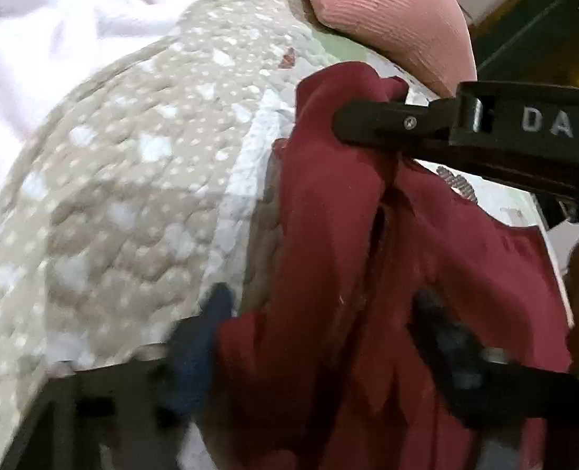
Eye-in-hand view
Question: Kindly provide the distance between the surface at column 259, row 351 and the dark red garment @ column 326, row 268. Answer in a sentence.
Answer: The dark red garment @ column 326, row 268 lies at a distance from the surface at column 259, row 351 of about 3.3 centimetres.

Question: What's the straight distance from the surface at column 547, row 78 over to the surface at column 101, row 246? Answer in a sentence.
Answer: The straight-line distance between the surface at column 547, row 78 and the surface at column 101, row 246 is 315.9 centimetres.

Question: I need to know which is nearer the camera, the dark red garment @ column 326, row 268 or the surface at column 547, row 78. Answer in a sentence.
Answer: From the camera's viewpoint, the closer of the dark red garment @ column 326, row 268 and the surface at column 547, row 78 is the dark red garment @ column 326, row 268.

Question: quick q: the surface at column 303, row 332 under 6 centimetres from the cam?
Answer: No.

